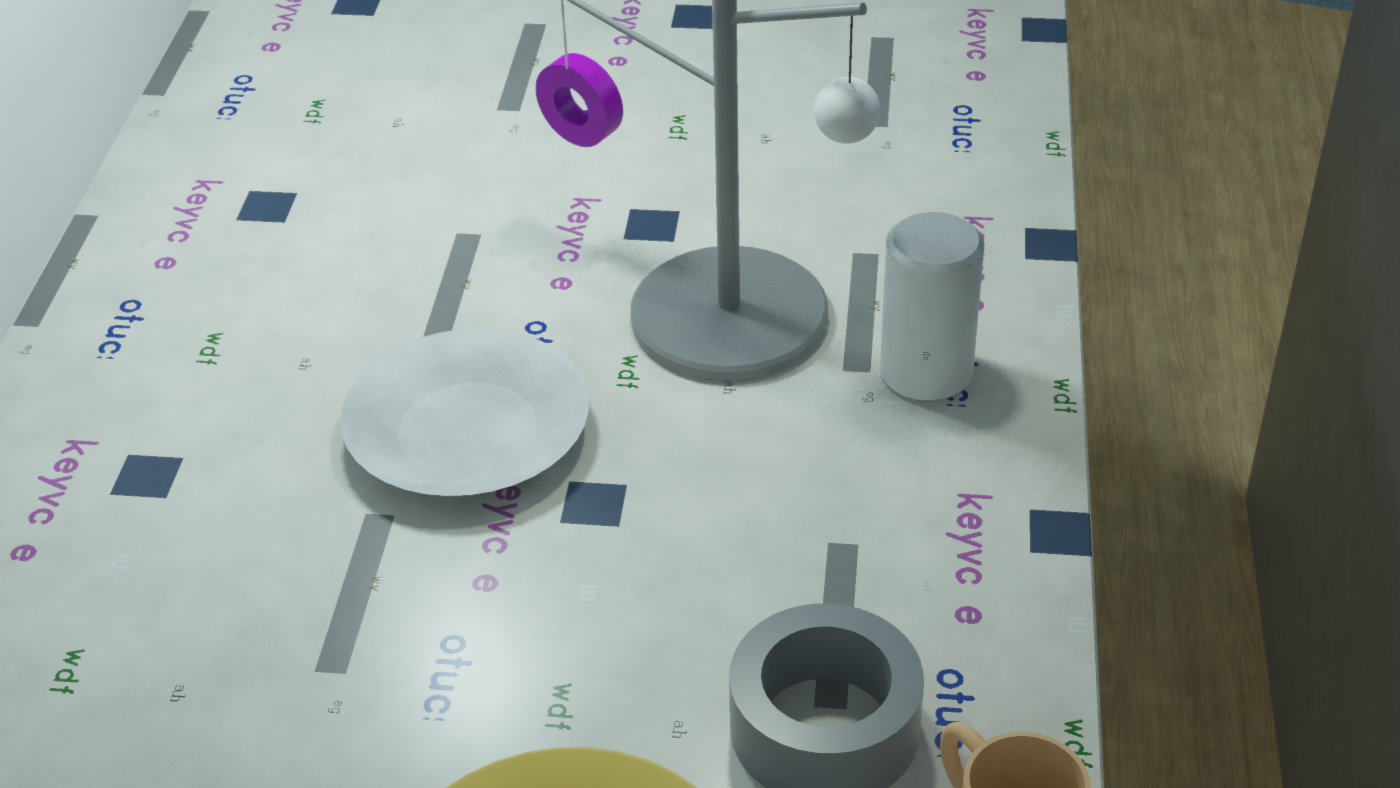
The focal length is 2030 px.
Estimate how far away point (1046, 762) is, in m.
1.114
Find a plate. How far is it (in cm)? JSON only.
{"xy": [464, 412], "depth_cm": 142.3}
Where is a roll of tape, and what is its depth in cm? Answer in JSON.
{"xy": [832, 656], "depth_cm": 122.7}
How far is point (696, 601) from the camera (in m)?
1.291
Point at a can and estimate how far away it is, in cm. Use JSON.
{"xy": [931, 305], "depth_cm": 136.5}
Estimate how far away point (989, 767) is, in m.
1.117
